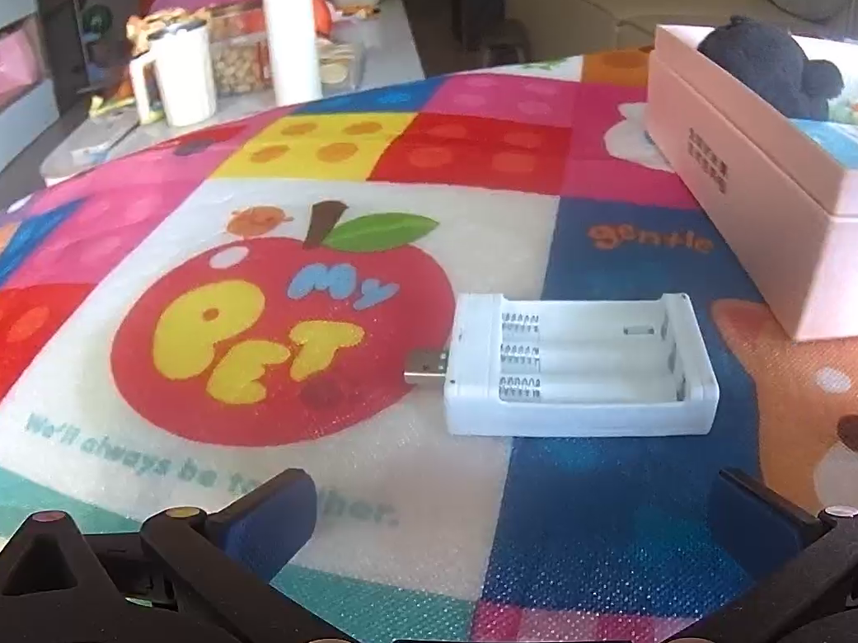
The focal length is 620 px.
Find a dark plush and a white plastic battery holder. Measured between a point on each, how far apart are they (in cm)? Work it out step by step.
Dark plush: pixel (761, 54), depth: about 25.9 cm
White plastic battery holder: pixel (550, 367), depth: about 17.1 cm
Offset across the image: about 18.0 cm
Depth offset = 25.9 - 17.1 = 8.8 cm
Total distance = sqrt(offset across the image^2 + depth offset^2) = sqrt(18.0^2 + 8.8^2) = 20.0 cm
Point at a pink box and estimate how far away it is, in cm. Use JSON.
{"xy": [785, 204], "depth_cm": 19.8}
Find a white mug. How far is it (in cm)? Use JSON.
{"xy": [180, 51], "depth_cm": 66.0}
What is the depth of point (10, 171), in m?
1.703
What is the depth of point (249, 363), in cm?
19.4
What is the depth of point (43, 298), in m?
0.227
